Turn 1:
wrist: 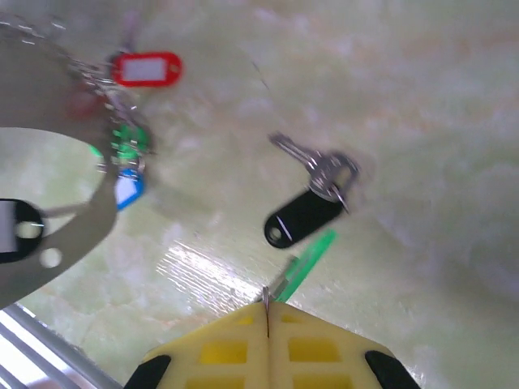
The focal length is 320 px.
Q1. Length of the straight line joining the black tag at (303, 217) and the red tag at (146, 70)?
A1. roughly 0.144 m

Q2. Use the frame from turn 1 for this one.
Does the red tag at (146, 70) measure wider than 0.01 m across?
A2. Yes

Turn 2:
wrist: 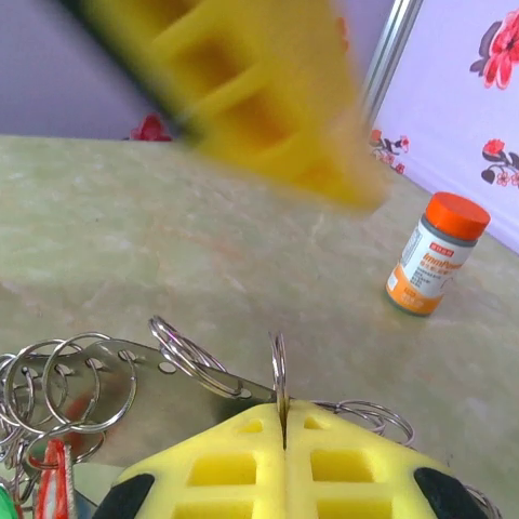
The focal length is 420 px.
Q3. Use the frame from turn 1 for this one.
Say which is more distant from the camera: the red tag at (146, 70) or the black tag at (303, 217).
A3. The red tag is farther.

